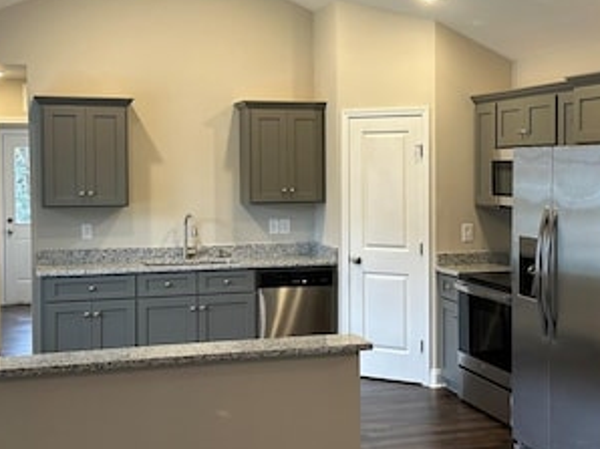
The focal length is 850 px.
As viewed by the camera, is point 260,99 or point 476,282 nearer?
point 476,282

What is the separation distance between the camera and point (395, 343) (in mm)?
6701

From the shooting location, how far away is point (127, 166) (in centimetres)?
690

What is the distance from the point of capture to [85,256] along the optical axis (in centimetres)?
694

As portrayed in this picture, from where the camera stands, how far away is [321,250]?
7285mm

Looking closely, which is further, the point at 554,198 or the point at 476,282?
the point at 476,282

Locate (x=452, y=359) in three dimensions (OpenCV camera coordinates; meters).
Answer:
(1.14, 1.00, 6.30)

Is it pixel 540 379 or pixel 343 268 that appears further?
pixel 343 268

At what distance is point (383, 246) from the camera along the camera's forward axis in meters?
6.74

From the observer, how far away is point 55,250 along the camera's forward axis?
6.90 m

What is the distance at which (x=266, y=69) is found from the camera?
7.34m

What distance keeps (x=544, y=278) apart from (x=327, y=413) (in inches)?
63.1

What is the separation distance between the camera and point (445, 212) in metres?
6.55

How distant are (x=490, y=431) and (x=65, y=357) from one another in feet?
9.92

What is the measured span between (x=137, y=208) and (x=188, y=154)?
2.03 ft

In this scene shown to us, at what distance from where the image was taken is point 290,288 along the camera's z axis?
6.89m

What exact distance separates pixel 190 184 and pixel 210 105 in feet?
2.27

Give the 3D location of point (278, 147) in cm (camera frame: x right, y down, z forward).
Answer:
(-17, -64, 710)

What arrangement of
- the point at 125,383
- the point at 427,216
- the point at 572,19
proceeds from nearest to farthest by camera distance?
the point at 125,383 → the point at 572,19 → the point at 427,216

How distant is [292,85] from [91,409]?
458cm

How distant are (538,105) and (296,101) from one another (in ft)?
7.53

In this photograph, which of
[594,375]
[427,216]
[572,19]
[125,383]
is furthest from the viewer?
[427,216]

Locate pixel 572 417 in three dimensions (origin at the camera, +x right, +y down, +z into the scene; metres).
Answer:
(1.42, 1.00, 4.37)
